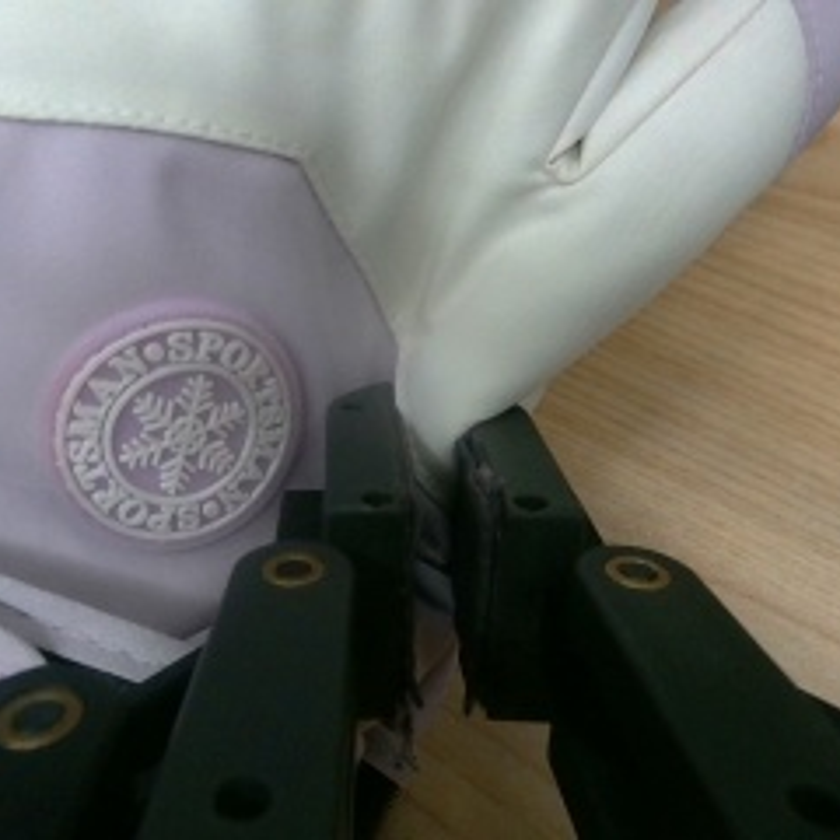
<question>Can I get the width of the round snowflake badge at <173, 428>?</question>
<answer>26 mm, roughly.</answer>
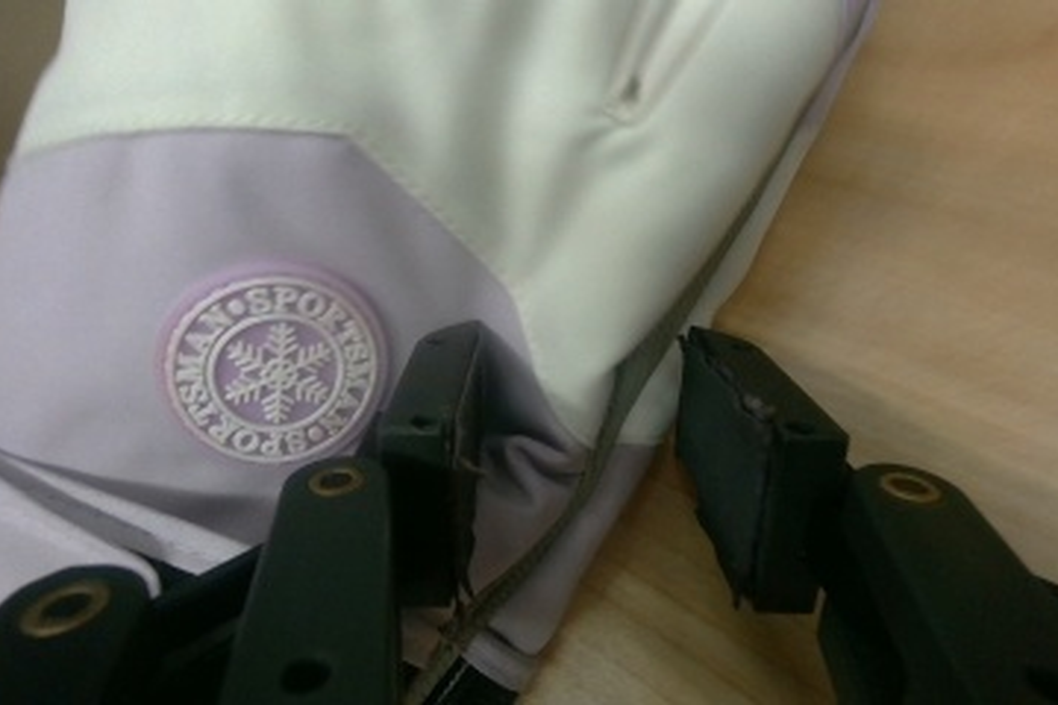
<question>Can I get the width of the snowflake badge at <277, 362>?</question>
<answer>32 mm, roughly.</answer>
